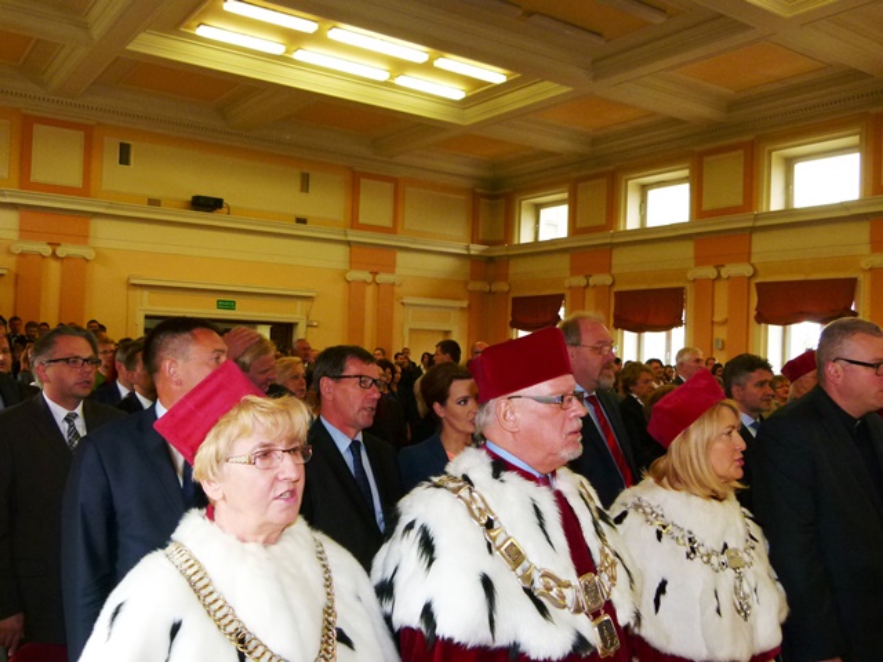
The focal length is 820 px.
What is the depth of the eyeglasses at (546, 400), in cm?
162.0
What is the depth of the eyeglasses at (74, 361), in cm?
253.5
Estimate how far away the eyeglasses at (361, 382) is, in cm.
231.0
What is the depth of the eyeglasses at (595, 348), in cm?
248.0
